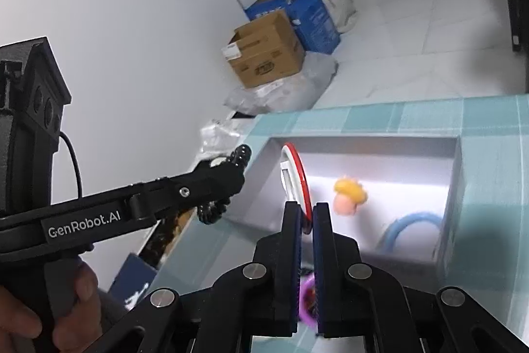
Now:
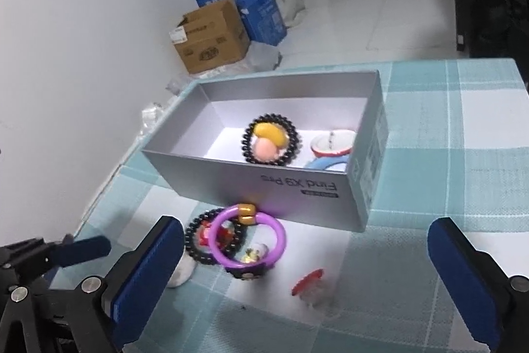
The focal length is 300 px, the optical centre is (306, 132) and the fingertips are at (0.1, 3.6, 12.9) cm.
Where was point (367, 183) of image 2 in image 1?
[448, 253]
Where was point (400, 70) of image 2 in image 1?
[472, 111]
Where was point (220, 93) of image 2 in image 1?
[294, 145]
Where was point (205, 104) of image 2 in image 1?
[279, 157]
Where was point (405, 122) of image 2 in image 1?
[481, 173]
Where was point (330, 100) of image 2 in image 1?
[412, 160]
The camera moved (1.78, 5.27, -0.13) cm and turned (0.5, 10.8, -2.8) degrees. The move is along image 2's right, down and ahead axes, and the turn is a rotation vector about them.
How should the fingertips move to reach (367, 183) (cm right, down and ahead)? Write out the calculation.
In image 1: (448, 253)
Lens distortion: too large to triangulate
Estimated depth ≈ 18.7 cm
Right of the camera ≈ 3.9 cm
Down from the camera ≈ 3.3 cm
Offset = (right, down, depth) − fingertips = (3.9, 3.3, 18.7) − (0.1, 3.6, 12.9) = (3.8, -0.3, 5.8) cm
Between the fingers? no
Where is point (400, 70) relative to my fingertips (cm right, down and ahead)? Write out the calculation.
In image 1: (472, 111)
Lens distortion: large, but it mostly cancels out here
With the camera's turn undone = (472, 111) rotated by (-0.5, -10.8, 2.8) degrees = (405, 121)
Disparity in y = 121 − 70 = 51 px
Pixels from centre = 121 − 132 = -11 px
Depth = (focal length × move down − pixels from centre × move ahead) / disparity = (300 × 5.27 − (-11) × (-0.13)) / 51 = (1581 − 1.43) / 51 = 1579.57 / 51 = 31.0 cm
Right of the camera ≈ 10.2 cm
Down from the camera ≈ -6.7 cm
Offset = (right, down, depth) − fingertips = (10.2, -6.7, 31.0) − (0.1, 3.6, 12.9) = (10.1, -10.3, 18.1) cm
Between the fingers? no
